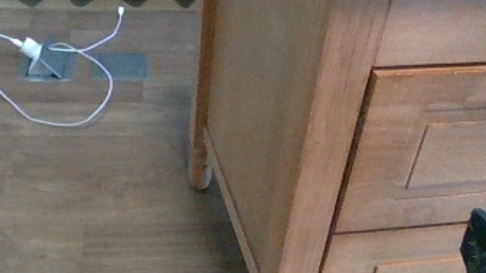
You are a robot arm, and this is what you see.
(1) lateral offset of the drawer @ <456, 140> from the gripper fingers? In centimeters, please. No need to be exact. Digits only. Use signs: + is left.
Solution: -21
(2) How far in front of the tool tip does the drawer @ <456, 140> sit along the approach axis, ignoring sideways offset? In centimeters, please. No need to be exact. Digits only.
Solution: 29
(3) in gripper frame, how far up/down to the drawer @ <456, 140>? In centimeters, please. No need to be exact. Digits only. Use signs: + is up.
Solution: -16
